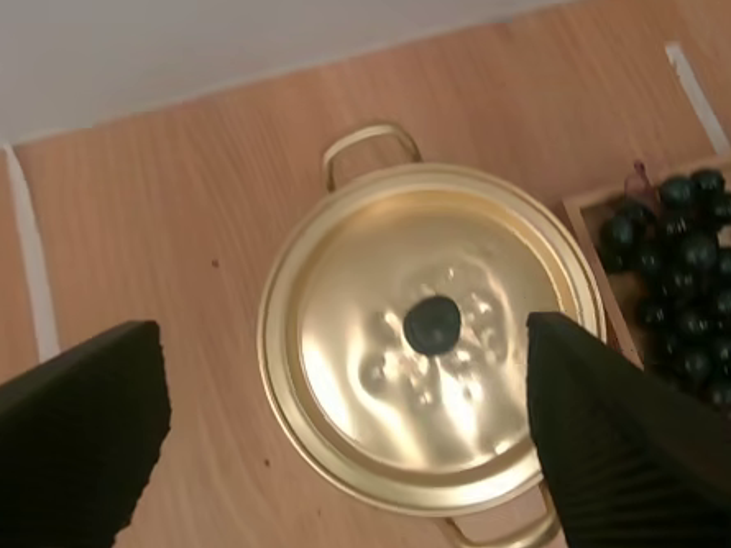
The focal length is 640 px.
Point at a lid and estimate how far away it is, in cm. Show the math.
Location: (404, 287)
Edges: (353, 493), (493, 178)
Size in the image = sqrt((493 - 353)^2 + (493 - 178)^2) = 345 px
Real size: about 16.7 cm
Depth = focal length * real size / size in the image = 640 * 16.7 / 345 = 31.0 cm
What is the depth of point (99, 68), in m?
0.371
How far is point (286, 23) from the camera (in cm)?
39.2
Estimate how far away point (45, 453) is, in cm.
8.3
